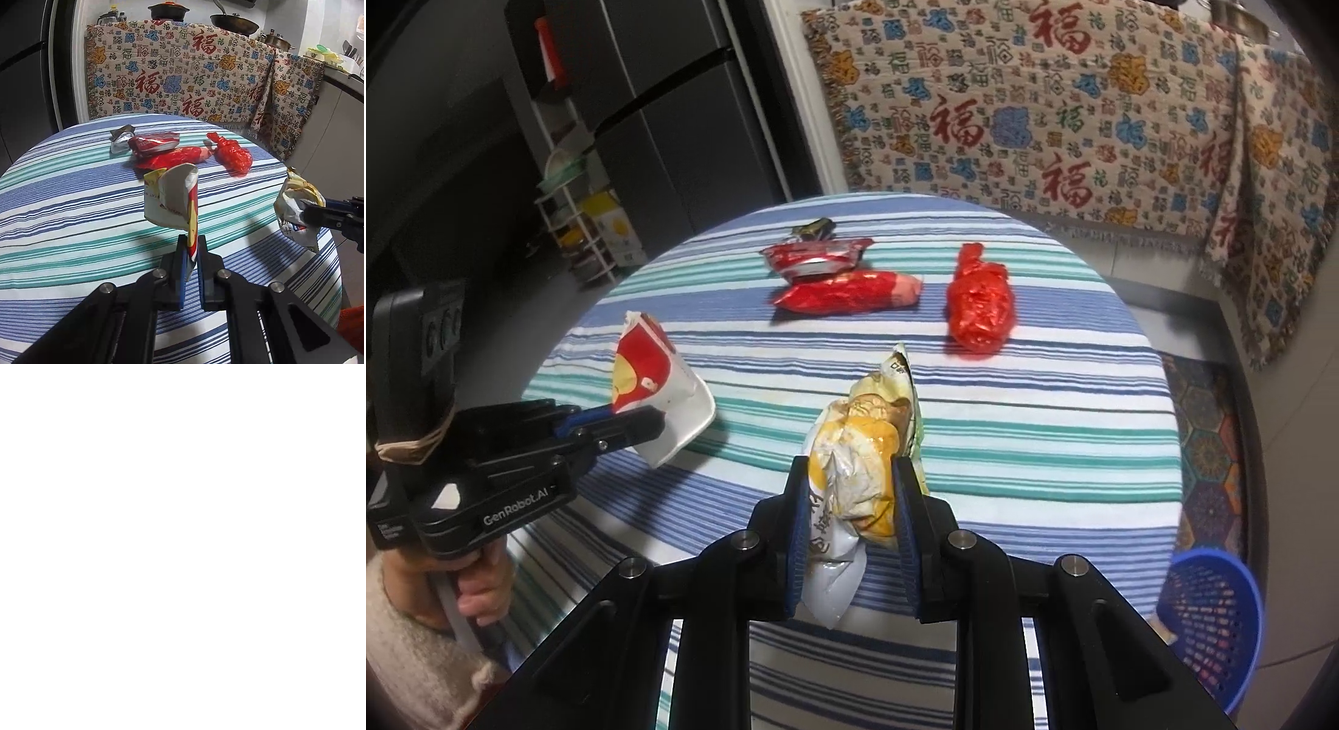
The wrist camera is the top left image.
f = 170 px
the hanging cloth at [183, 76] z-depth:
73 cm.
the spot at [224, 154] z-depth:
31 cm.
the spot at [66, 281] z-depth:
13 cm.
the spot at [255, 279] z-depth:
16 cm.
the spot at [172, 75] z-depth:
72 cm.
